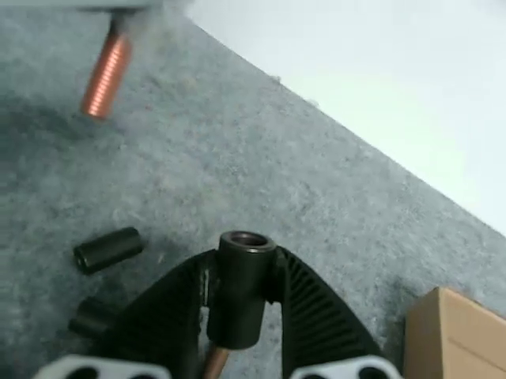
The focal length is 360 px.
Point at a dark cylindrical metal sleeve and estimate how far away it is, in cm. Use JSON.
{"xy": [245, 254], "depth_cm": 12.1}
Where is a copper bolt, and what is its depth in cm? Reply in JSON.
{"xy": [115, 57], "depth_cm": 11.1}
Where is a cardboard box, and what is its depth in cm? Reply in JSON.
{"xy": [455, 339], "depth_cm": 25.5}
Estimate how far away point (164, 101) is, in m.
0.338
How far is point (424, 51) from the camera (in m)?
0.375
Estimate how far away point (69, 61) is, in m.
0.325
